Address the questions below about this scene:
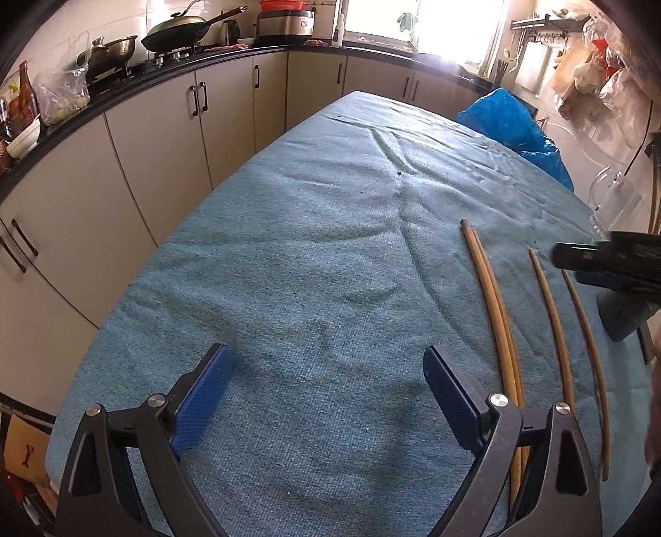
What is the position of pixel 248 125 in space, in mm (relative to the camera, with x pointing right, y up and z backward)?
(-409, 778, -1094)

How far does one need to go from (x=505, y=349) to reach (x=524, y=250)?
129mm

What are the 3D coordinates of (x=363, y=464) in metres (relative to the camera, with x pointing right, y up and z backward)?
(0.016, -0.085, -0.091)

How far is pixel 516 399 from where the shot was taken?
0.361ft

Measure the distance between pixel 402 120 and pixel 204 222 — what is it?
14.19 inches

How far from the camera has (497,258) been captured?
0.184 metres

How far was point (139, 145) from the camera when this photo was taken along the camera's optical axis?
0.547 meters

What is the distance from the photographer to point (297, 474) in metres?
0.086

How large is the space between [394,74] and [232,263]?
1.434 meters

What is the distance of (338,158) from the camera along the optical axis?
0.774 feet

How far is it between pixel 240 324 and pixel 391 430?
0.302 ft

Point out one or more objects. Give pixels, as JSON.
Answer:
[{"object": "wok", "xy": [178, 29]}]

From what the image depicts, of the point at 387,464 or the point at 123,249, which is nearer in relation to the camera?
the point at 387,464

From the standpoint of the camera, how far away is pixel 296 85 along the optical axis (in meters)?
1.207

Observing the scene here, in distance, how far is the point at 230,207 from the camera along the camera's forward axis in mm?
173

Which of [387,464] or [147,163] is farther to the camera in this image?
[147,163]

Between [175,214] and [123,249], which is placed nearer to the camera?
[123,249]

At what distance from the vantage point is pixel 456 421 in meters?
0.075
